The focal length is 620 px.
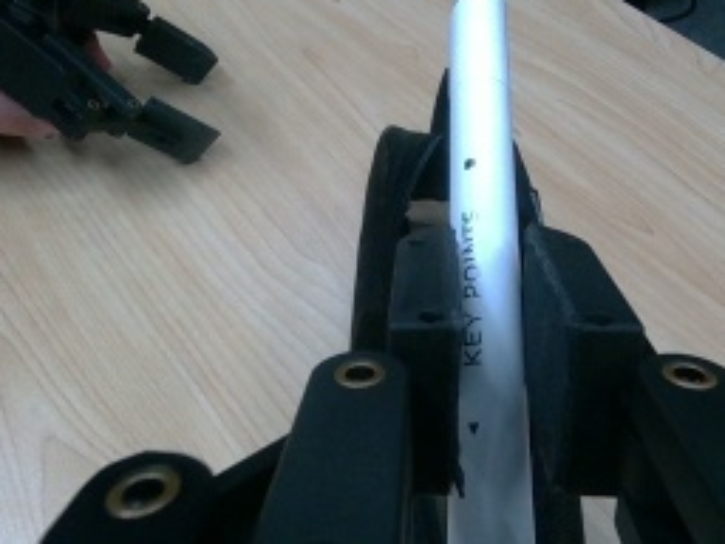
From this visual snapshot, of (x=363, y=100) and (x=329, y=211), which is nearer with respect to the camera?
(x=329, y=211)

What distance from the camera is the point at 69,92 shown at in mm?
274

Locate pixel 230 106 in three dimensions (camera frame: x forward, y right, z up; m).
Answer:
(0.369, -0.077, 0.098)

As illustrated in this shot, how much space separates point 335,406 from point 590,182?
0.310m

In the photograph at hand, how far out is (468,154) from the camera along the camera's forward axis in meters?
0.123

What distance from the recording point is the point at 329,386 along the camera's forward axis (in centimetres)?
7.2

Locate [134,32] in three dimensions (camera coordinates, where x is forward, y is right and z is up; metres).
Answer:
(0.352, -0.126, 0.134)

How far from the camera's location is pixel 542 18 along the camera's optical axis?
444 mm

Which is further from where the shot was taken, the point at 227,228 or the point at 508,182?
the point at 227,228

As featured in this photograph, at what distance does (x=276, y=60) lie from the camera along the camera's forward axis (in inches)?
15.66

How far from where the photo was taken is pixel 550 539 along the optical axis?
16.3 centimetres

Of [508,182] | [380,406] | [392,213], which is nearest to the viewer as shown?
[380,406]

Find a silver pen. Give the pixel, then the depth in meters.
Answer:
(485, 236), 0.110 meters

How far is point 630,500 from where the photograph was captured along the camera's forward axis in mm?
75

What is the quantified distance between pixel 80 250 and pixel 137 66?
0.475 feet

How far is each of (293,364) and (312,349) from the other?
1.1 centimetres

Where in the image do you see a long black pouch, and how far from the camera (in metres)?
(386, 213), 0.224 metres

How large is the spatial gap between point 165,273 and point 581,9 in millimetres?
366

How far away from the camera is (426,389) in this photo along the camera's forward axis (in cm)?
7.9
